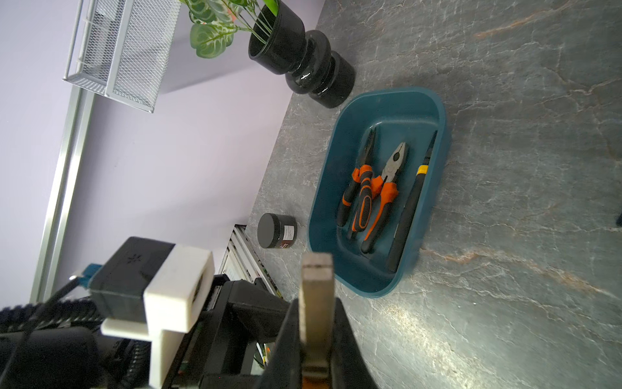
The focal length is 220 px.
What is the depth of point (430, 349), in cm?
25.7
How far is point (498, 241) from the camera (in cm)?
22.9
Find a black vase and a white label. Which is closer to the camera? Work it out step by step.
Black vase: pixel (296, 53), depth ≈ 34.7 cm
White label: pixel (288, 235), depth ≈ 45.5 cm
Compare the depths: 34.7 < 45.5
Closer to the camera: black vase
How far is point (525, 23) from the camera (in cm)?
24.2
